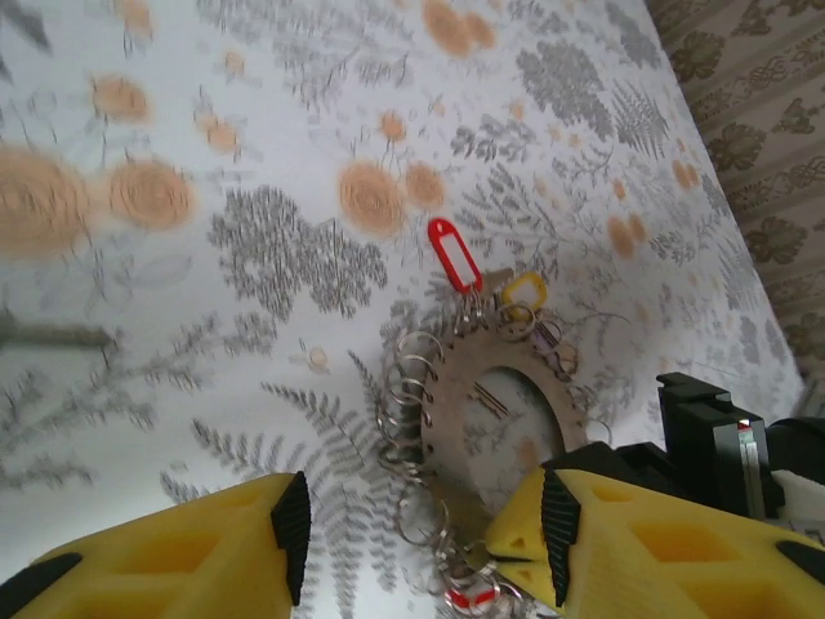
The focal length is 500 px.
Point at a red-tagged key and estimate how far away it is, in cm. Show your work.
Position in the image: (454, 254)
Edges: (435, 218), (470, 288)
Size in pixels = √((470 - 435)² + (288 - 218)²) = 78 px
True size ≈ 4.4 cm
Distance = focal length · true size / size in pixels = 500 · 4.4 / 78 = 28.2 cm
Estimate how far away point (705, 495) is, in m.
0.174
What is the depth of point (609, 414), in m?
0.343
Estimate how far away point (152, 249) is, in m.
0.183
